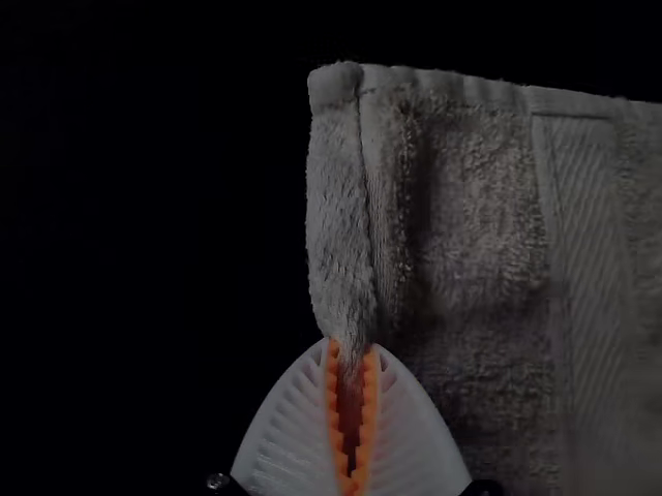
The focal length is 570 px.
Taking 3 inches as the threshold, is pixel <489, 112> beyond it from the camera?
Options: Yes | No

Yes

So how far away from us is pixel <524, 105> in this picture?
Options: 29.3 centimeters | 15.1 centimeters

15.1 centimeters

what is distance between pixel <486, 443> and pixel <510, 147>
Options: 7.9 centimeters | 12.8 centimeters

7.9 centimeters

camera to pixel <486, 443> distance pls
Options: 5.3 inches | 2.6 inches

5.3 inches

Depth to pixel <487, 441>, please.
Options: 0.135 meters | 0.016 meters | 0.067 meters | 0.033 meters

0.135 meters

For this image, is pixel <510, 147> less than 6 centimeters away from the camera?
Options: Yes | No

No

